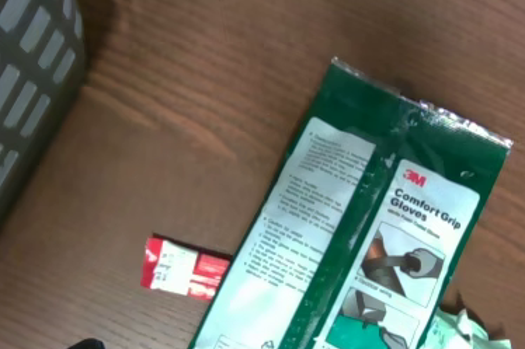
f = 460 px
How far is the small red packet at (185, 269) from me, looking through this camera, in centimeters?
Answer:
Seen from the camera, the small red packet at (185, 269) lies at a depth of 30.4 cm.
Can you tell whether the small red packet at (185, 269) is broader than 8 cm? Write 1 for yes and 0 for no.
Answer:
0
